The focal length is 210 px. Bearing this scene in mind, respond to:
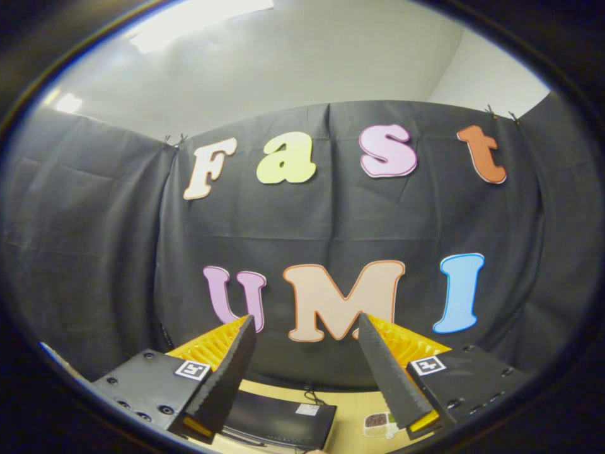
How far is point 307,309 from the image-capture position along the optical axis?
23.01 inches

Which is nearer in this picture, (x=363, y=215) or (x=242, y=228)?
(x=363, y=215)

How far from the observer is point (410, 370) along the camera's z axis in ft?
0.187

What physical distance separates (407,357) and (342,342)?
581 mm

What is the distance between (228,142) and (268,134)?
0.682 feet

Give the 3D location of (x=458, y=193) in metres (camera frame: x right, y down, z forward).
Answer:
(0.493, -0.130, 0.513)

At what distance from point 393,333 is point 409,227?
0.523 metres

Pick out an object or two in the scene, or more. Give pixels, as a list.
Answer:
- food (377, 421)
- oven (285, 419)
- table (351, 410)

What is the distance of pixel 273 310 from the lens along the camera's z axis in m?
0.621

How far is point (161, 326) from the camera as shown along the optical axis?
72.6 centimetres

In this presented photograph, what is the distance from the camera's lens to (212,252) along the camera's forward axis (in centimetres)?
72.8

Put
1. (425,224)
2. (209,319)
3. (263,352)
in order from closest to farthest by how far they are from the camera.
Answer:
(425,224), (263,352), (209,319)

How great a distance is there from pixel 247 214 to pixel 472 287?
0.804 metres

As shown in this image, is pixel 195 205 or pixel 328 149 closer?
pixel 328 149

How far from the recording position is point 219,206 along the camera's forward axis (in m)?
0.757

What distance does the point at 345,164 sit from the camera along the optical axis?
0.645 meters

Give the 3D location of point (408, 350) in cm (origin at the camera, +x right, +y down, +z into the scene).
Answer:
(5.4, 7.2, 7.7)

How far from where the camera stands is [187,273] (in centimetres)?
75.2
